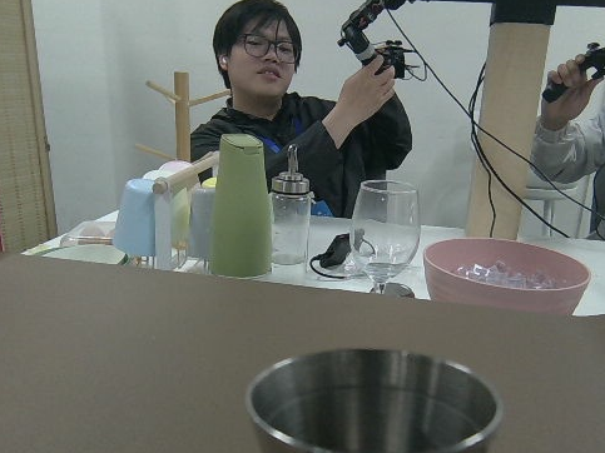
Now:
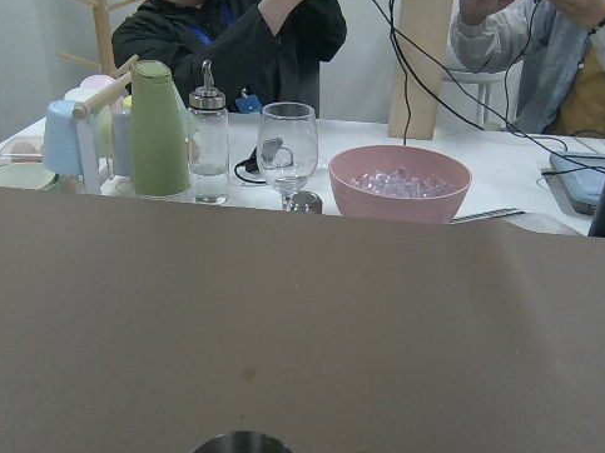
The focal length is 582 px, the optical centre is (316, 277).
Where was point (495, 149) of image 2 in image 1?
[586, 255]
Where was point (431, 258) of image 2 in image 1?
[573, 350]
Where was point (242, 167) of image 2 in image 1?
[317, 261]
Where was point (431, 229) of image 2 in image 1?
[562, 319]
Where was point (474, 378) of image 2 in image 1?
out of view
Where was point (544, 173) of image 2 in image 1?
out of view
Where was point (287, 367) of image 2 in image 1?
out of view
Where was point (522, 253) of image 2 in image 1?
out of view
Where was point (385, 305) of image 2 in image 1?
[533, 402]
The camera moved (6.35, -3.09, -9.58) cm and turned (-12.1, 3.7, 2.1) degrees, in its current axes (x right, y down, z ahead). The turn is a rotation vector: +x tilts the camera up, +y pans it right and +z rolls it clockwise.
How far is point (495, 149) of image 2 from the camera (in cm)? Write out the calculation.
In image 1: (586, 255)
Lens distortion: small
Without the rotation = (586, 255) rotated by (12.1, -3.7, -2.1) degrees = (546, 122)
Disparity in x = 546 - 495 = 51 px
Pixels from centre = 546 - 316 = 230 px
Depth = (focal length × move right - pixels from centre × move ahead) / disparity = (582 × 6.35 - 230 × (-9.58)) / 51 = (3695.7 - (-2203.4)) / 51 = 5899.1 / 51 = 115.7 cm
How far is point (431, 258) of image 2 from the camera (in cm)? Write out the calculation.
In image 1: (573, 350)
Lens distortion: small
Without the rotation = (573, 350) rotated by (12.1, -3.7, -2.1) degrees = (529, 218)
Disparity in x = 529 - 431 = 98 px
Pixels from centre = 529 - 316 = 213 px
Depth = (focal length × move right - pixels from centre × move ahead) / disparity = (582 × 6.35 - 213 × (-9.58)) / 98 = (3695.7 - (-2040.54)) / 98 = 5736.24 / 98 = 58.5 cm
